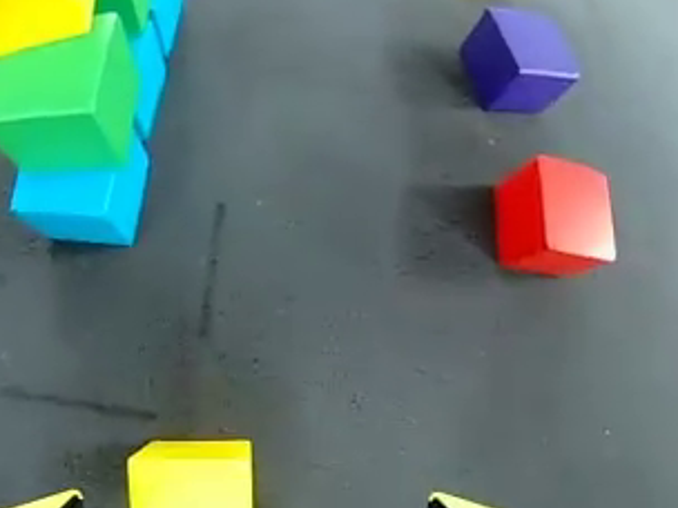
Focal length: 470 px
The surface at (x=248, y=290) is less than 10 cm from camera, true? No.
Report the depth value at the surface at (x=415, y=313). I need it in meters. 0.147 m.
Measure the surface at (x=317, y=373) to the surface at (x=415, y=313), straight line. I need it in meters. 0.036 m.
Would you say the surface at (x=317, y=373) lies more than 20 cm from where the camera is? No.
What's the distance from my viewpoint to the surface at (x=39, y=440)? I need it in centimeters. 11.4 cm.
